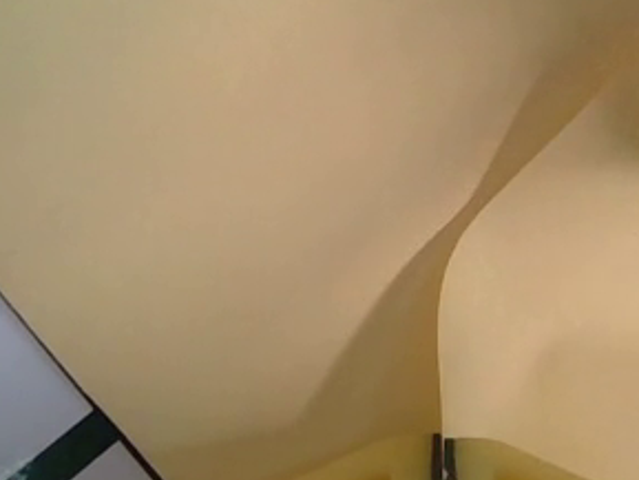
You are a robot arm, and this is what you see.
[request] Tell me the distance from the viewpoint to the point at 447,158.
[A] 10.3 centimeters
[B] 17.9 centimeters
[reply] [A] 10.3 centimeters
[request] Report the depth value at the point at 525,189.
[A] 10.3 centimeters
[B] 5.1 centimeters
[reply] [A] 10.3 centimeters
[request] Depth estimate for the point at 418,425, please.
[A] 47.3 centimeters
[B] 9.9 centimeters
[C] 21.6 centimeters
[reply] [B] 9.9 centimeters
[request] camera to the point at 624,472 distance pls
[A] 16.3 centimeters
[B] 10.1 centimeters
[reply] [B] 10.1 centimeters
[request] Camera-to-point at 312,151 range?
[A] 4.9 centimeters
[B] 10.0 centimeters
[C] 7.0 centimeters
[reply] [B] 10.0 centimeters
